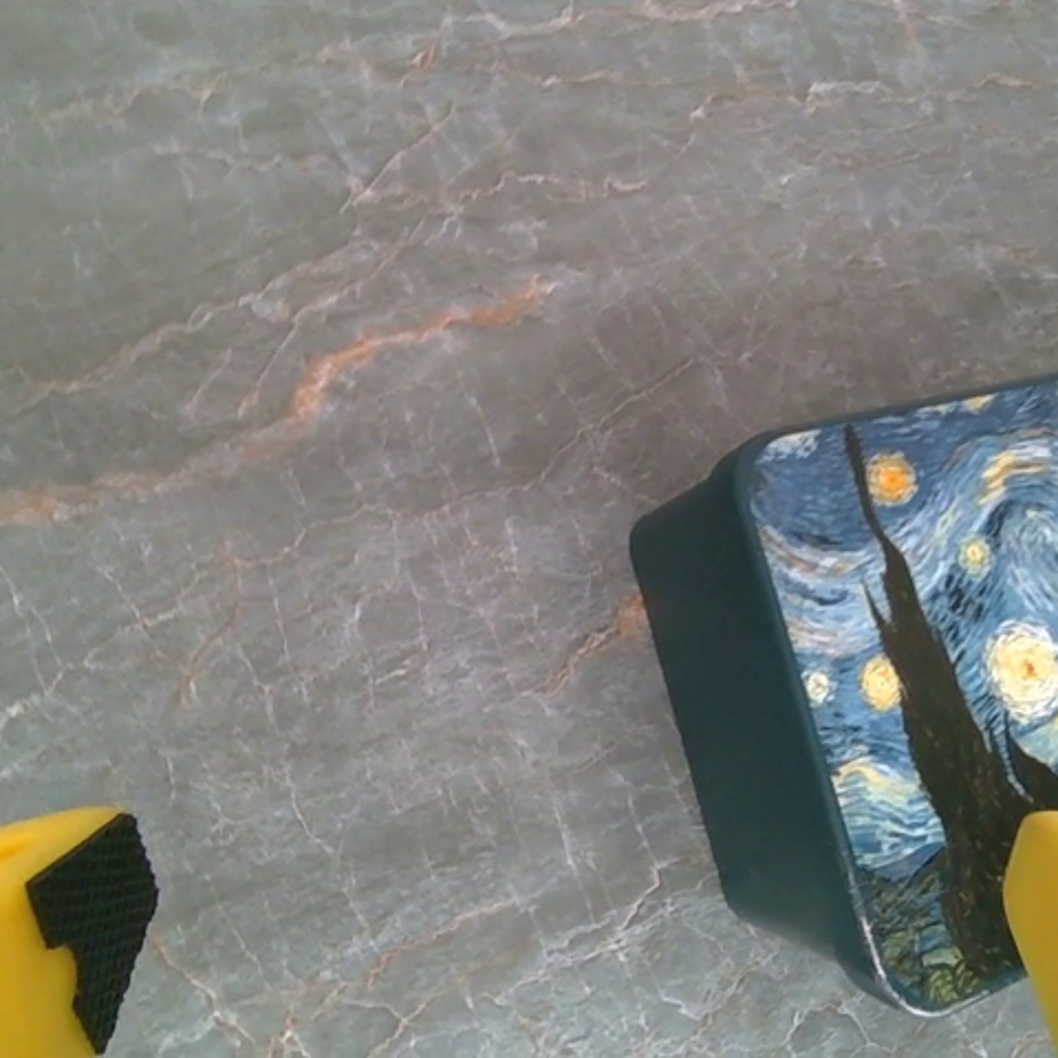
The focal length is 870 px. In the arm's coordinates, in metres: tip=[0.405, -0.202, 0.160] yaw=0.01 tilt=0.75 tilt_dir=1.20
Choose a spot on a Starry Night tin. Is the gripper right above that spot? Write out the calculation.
Starry Night tin: pixel (944, 618)
Going straight down, the gripper lands at: (404, 785)
Error right in the image ~ 0.111 m
Error up in the image ~ 0.037 m
Image right, in the arm's axes = (cos(yaw), sin(yaw)) = (cos(0.01), sin(0.01)) = (1.000, 0.010)
Image up, in the arm's axes = (-sin(yaw), cos(yaw)) = (-0.010, 1.000)
Move = error right * image right + error up * image up = 0.111 * (1.000, 0.010) + 0.037 * (-0.010, 1.000) = (0.111, 0.038) m
New position = tip + move = (0.405, -0.202) + (0.111, 0.038) = (0.516, -0.164) m
Distance to move = sqrt(0.111**2 + 0.038**2) = 0.117 m
Lined up (within 0.02 m)? 0.117 >= 0.02, so no
